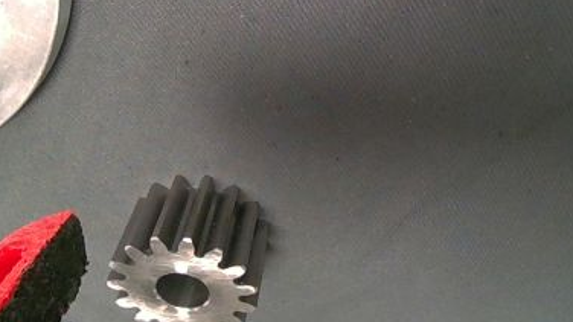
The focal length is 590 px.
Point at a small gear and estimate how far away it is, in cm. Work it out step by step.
Pixel: (191, 257)
Opposite edges: (119, 242), (264, 267)
Span in the image = √((264 - 119)² + (267 - 242)²) = 147 px
Actual span ≈ 4.1 cm
Distance from the camera = focal length × actual span / span in the image = 590 × 4.1 / 147 = 16.5 cm
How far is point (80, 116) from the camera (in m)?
0.161
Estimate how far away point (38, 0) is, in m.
0.134
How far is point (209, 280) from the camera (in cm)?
15.8
